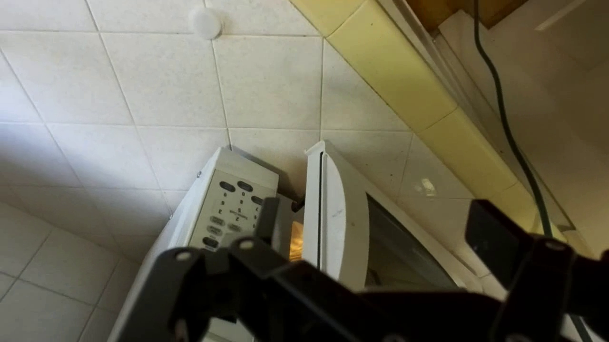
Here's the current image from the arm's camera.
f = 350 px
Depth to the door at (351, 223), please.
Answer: 29.9 cm
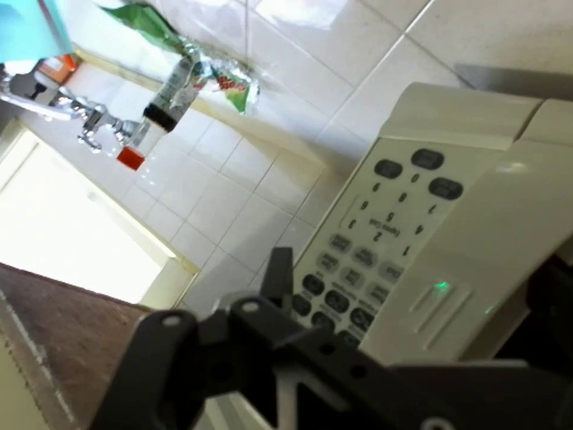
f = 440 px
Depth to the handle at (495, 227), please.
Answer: 15.8 cm
